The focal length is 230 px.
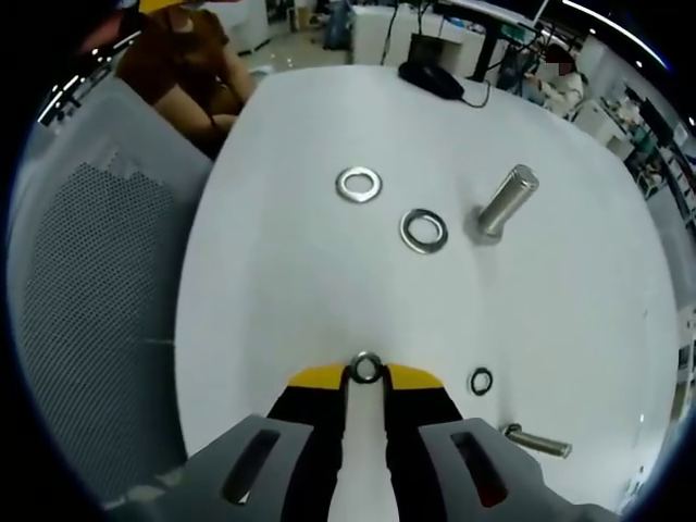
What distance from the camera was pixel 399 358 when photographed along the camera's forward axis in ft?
0.415

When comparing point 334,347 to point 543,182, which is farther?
point 543,182

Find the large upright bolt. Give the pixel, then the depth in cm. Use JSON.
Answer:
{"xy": [508, 200], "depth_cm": 11.6}

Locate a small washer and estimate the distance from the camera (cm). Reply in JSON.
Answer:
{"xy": [368, 370], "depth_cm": 12.4}

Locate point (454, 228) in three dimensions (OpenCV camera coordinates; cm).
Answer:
(7.3, -2.7, 16.1)

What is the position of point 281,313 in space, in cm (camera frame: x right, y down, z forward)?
(-4.7, 3.0, 13.5)

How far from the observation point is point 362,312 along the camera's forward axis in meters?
0.137

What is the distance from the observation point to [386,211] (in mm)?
165

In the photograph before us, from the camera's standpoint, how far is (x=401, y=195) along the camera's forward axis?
171 mm

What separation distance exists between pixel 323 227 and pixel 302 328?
7.0 centimetres

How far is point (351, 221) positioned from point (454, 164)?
117mm

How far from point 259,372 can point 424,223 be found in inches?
5.92

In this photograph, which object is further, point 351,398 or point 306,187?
point 306,187

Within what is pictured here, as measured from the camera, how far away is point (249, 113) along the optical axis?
22.4cm

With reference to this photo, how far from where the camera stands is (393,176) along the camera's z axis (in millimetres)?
179

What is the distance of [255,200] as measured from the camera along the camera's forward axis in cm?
16.8

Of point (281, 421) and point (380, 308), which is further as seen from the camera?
point (380, 308)

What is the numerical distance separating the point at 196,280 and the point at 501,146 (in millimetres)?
339

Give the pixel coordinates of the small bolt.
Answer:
(536, 440)

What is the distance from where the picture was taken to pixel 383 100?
23.2 centimetres
